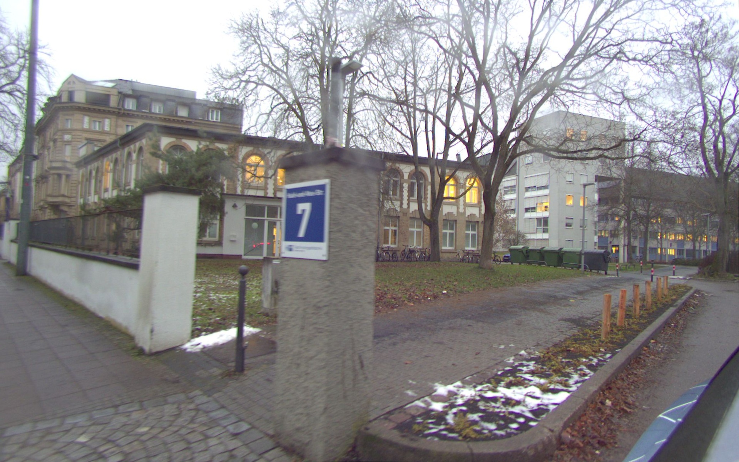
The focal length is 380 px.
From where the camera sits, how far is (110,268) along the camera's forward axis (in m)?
6.05

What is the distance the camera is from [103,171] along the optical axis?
30.6m

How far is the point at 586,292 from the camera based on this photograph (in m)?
10.8

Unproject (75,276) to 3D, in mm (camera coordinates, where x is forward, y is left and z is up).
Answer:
(7747, 5862, -967)

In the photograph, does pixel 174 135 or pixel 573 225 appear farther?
pixel 573 225

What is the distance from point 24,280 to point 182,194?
387 inches

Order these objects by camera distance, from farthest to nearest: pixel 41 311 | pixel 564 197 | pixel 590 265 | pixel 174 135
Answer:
pixel 564 197
pixel 174 135
pixel 590 265
pixel 41 311

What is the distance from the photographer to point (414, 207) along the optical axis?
95.8ft

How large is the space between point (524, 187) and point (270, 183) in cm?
4507

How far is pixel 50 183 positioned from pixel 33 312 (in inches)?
1919

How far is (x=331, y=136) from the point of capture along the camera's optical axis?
108 inches

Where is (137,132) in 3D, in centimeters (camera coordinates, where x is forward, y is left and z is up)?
(2430, 1444, 576)

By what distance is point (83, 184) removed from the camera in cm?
3469

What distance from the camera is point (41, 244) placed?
11142mm

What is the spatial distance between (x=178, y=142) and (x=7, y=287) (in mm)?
16086

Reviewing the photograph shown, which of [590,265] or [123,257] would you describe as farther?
[590,265]

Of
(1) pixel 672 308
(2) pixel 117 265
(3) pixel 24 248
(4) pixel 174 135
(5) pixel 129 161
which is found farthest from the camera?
(5) pixel 129 161

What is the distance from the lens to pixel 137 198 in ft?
55.3

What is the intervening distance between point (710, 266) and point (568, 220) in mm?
32251

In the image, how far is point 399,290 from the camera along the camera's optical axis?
973 centimetres

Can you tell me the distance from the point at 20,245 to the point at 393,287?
12.0 m

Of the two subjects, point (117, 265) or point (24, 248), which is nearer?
point (117, 265)

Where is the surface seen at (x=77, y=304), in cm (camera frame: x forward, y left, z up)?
(735, 551, -144)
